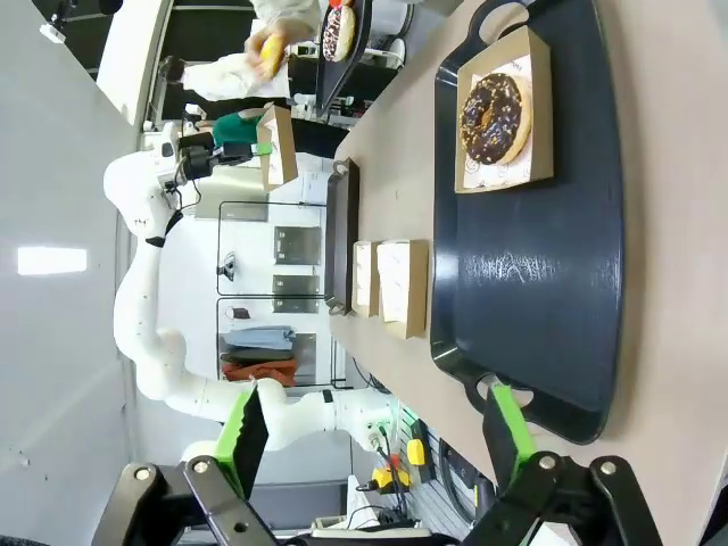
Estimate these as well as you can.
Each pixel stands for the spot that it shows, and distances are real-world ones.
The straight-line distance between pixel [524, 382] and pixel [131, 448] is 457 cm.
Pixel [295, 263] has a depth from the camera of 419 cm.
The estimated depth of pixel [131, 448] from the camera is 365 cm.
Looking at pixel [106, 109] and pixel [391, 350], the one further back is pixel [106, 109].
The segment joining pixel [295, 263] and pixel [317, 437] has a length of 192 cm.
The range from the camera to pixel [36, 150] is 185 cm.
From where the picture was taken, pixel [317, 437] is about 431 cm away.
In camera coordinates, pixel [524, 382] has a depth of 36 cm.
